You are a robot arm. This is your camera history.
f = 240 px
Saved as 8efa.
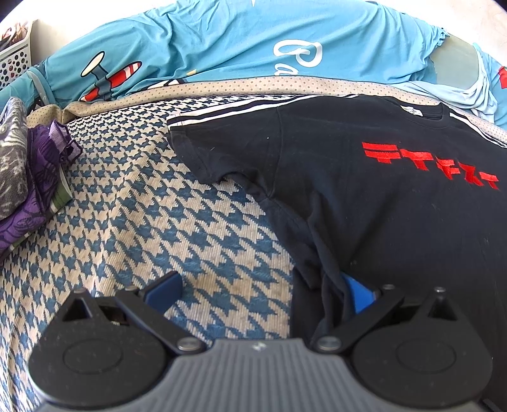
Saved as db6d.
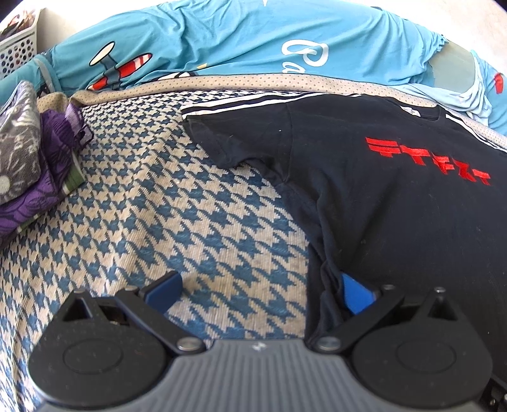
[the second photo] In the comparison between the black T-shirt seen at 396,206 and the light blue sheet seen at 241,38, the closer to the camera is the black T-shirt.
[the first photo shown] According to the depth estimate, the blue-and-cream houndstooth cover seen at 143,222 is 19 cm from the camera.
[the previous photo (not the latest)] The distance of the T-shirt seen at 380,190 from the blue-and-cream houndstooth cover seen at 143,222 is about 21 cm.
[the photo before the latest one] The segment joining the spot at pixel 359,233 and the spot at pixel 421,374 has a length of 13 cm.
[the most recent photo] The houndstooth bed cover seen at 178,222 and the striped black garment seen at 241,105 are 19 cm apart.
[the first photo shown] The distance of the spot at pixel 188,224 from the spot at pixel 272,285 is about 8 cm.
